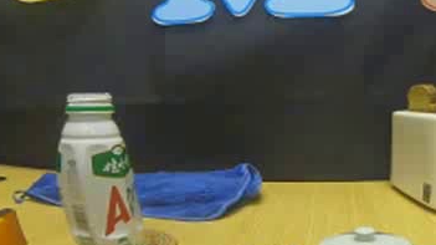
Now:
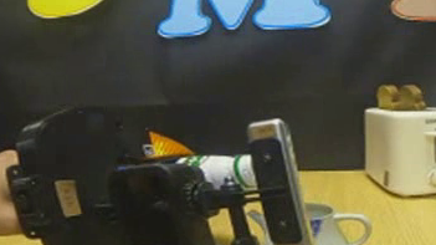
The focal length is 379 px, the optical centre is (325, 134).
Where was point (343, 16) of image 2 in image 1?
[366, 6]
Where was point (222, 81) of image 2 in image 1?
[225, 76]
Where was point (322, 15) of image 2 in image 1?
[345, 3]
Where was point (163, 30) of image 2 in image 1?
[159, 16]
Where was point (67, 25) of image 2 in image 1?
[51, 10]
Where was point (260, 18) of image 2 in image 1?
[272, 4]
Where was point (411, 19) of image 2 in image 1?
out of view
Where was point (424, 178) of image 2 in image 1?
out of view
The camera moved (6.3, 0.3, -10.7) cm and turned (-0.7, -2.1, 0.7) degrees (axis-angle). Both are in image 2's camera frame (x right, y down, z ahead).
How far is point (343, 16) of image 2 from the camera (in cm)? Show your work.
In image 1: (366, 6)
Lens distortion: too large to triangulate
Depth ≈ 75.5 cm
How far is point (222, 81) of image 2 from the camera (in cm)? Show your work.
In image 1: (225, 76)
Lens distortion: too large to triangulate
Depth ≈ 76.5 cm
